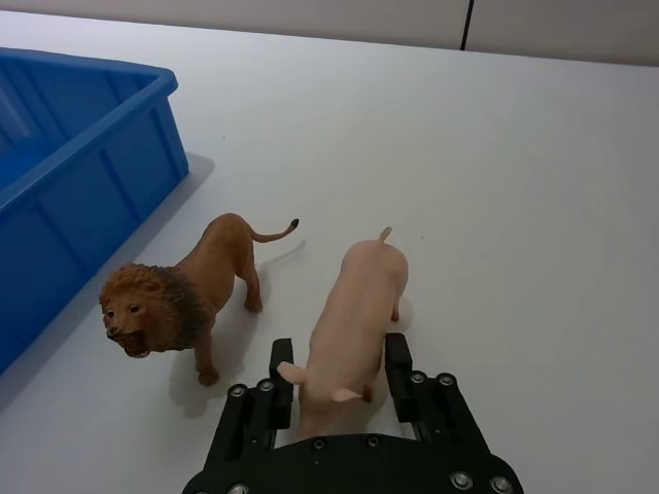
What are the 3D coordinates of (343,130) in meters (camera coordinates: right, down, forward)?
(0.010, -0.098, 0.337)

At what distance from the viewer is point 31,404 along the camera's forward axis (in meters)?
0.182

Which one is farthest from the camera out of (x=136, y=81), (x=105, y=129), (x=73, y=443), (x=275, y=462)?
(x=136, y=81)

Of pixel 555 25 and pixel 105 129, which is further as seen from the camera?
pixel 555 25

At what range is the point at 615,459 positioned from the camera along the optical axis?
165 mm

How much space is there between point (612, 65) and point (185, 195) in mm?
435

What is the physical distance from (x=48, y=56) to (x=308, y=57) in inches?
9.38

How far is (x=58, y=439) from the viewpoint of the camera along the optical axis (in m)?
0.172

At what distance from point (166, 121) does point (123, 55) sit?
0.269m

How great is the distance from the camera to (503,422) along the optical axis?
0.574 ft

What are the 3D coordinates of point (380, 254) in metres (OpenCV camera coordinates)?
(0.021, 0.003, 0.176)

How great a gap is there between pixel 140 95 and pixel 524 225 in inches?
9.81

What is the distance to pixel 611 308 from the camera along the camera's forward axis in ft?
0.710

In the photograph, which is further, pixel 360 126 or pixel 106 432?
pixel 360 126

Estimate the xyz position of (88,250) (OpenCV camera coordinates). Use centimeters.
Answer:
(-13.5, 0.2, 22.3)

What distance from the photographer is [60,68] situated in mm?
271

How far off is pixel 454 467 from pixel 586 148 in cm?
30.9

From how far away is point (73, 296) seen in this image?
221 millimetres

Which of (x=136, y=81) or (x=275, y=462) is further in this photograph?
(x=136, y=81)

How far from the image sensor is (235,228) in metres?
0.186

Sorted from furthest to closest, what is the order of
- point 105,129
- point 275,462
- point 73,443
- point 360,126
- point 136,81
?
point 360,126
point 136,81
point 105,129
point 73,443
point 275,462

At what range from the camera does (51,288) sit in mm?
206

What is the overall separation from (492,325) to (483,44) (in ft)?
1.206
